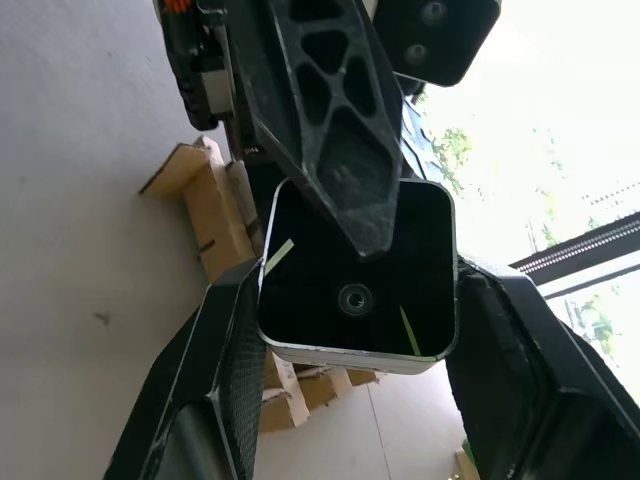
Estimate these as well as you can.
Locate the cardboard divider tray and estimate the distance from the camera (inches).
Answer: (x=215, y=215), 9.2 inches
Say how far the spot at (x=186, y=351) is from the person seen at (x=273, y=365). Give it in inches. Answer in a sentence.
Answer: I can't see the person here.
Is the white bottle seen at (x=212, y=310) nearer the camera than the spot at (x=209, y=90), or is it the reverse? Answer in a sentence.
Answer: I can't spot any white bottle.
